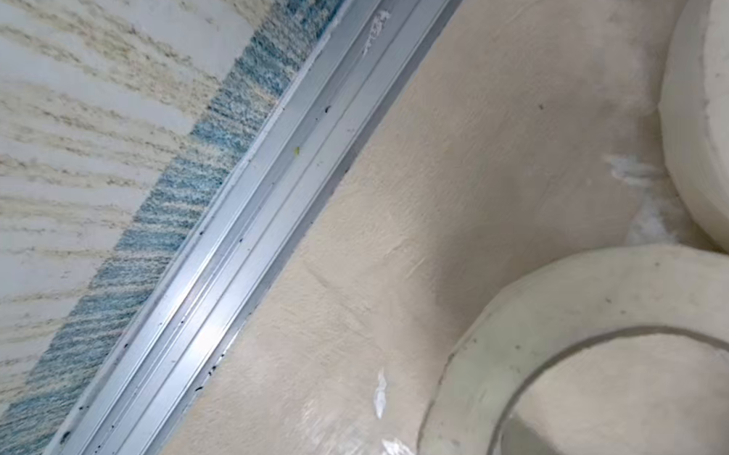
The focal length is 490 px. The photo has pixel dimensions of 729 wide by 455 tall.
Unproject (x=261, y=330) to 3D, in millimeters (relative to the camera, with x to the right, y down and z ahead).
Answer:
(-35, 34, 182)

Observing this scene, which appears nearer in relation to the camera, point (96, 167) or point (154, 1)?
point (154, 1)

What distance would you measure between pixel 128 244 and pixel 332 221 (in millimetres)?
102

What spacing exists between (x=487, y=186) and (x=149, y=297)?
0.616ft

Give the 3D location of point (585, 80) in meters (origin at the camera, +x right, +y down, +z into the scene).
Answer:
(0.069, -0.043, 0.144)

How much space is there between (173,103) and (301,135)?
5.7 centimetres

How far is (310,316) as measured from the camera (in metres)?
0.175

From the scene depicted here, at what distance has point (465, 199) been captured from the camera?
0.156m

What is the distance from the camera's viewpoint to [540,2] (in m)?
0.151

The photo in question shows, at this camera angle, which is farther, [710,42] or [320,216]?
[320,216]

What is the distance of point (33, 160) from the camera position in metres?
0.171

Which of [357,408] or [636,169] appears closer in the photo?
[636,169]

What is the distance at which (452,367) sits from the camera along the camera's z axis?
118mm

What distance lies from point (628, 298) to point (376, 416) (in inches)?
3.66

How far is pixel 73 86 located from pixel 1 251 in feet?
0.199

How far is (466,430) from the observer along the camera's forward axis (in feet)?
0.381

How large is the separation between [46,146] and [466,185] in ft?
0.429

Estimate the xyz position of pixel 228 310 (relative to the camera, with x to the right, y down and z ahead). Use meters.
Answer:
(-0.062, 0.037, 0.246)

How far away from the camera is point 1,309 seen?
7.87 inches

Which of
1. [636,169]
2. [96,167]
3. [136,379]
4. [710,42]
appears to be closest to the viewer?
[710,42]

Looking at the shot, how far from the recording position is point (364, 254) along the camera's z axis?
0.554 ft

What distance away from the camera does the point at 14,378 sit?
229 millimetres

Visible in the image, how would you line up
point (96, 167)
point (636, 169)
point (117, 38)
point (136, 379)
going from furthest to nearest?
1. point (136, 379)
2. point (96, 167)
3. point (117, 38)
4. point (636, 169)
